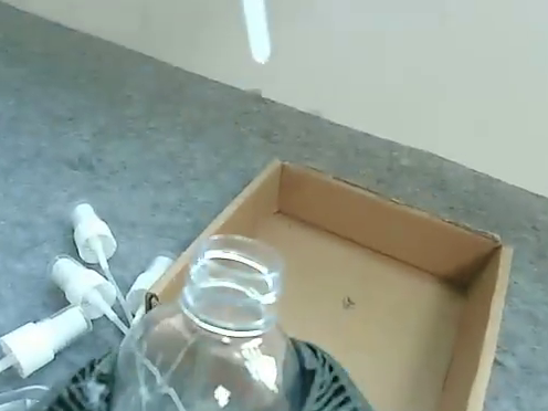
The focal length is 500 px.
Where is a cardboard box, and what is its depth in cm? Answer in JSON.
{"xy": [397, 287], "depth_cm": 31.5}
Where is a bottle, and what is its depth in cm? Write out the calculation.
Location: (204, 403)
Opposite edges: (115, 380), (297, 380)
Size in the image = 297 - 115 = 182 px
Physical size ≈ 4.0 cm
Distance from the camera = focal length · physical size / size in the image = 500 · 4.0 / 182 = 11.0 cm
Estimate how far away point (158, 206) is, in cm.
35.5
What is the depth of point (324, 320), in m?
0.290
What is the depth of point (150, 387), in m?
0.106
